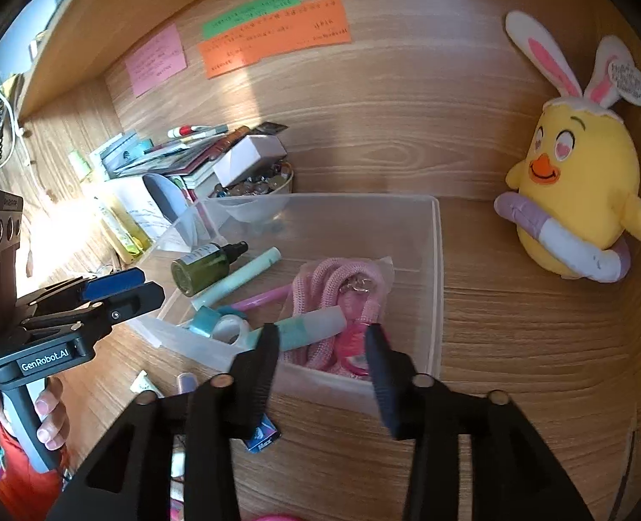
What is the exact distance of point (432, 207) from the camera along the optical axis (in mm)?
189

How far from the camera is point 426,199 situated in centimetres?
19.8

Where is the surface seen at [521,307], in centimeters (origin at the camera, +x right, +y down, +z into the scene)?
(18.1, 4.1, 18.3)

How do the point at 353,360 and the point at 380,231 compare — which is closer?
the point at 353,360

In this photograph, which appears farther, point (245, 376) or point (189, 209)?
point (189, 209)

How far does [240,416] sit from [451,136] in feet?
1.090

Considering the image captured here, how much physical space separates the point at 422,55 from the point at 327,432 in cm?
36.3

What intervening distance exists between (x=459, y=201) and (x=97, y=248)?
2.037ft

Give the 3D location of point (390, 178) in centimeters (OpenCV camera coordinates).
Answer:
(9.3, -10.9, 33.0)

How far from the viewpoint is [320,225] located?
25.4 centimetres

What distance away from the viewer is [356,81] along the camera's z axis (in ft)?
0.832

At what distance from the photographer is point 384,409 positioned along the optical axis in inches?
2.78

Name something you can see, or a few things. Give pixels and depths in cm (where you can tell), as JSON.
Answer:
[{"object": "frosted teal bottle", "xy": [312, 327], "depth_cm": 17.3}, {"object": "braided pink cord", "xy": [325, 278]}]

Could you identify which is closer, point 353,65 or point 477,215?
point 353,65

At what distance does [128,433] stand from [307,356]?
0.448 feet

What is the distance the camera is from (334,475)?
0.419 feet

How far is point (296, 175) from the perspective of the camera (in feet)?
1.203

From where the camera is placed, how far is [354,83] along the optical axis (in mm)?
256
